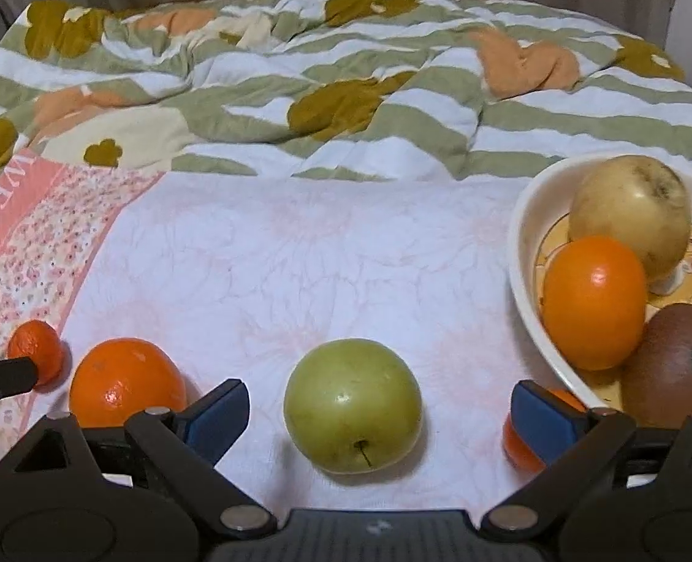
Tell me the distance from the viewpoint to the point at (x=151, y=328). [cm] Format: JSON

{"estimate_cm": 23.9}

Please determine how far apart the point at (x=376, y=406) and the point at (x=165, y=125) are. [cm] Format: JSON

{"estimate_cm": 63.3}

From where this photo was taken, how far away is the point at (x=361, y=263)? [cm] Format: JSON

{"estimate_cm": 25.2}

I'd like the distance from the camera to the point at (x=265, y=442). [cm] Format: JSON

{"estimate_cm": 19.6}

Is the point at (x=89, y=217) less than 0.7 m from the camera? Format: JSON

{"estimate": true}

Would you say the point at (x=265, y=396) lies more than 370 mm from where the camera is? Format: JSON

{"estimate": false}

